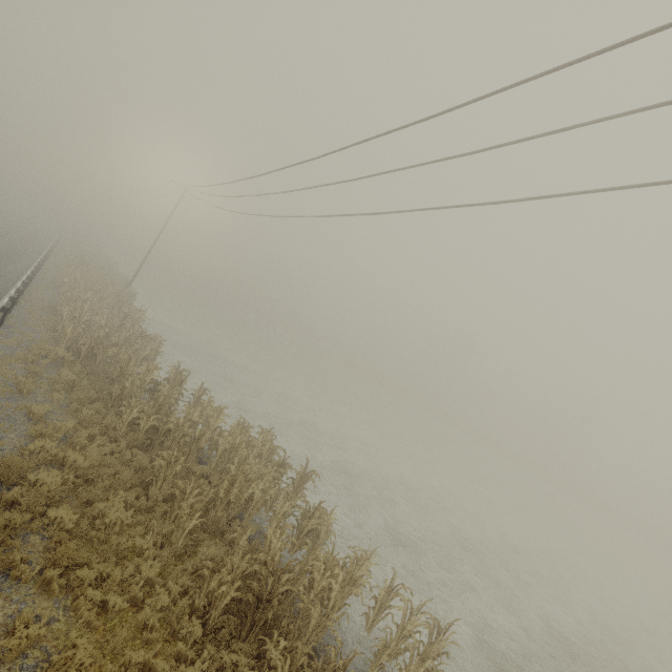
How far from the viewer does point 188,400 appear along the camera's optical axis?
1792 cm

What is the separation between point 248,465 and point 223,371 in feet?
52.2

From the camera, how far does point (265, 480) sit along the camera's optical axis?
10766mm

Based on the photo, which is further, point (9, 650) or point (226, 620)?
point (226, 620)

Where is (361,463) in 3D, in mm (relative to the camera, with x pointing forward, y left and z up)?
(21625, -1656, -8211)

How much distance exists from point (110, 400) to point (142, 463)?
3.61 m

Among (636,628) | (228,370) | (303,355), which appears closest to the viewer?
(636,628)

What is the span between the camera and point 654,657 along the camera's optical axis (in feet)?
50.9

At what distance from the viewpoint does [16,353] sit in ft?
42.7

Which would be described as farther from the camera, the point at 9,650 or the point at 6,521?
the point at 6,521

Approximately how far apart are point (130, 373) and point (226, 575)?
9.81 meters

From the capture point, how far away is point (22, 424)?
32.6ft

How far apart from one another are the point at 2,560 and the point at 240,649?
4.74m

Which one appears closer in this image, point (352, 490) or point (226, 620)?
point (226, 620)

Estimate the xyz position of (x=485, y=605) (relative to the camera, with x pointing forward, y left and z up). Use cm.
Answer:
(1307, -582, -1048)

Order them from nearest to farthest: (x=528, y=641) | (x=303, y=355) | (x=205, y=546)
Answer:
(x=205, y=546) → (x=528, y=641) → (x=303, y=355)

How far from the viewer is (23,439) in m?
9.43
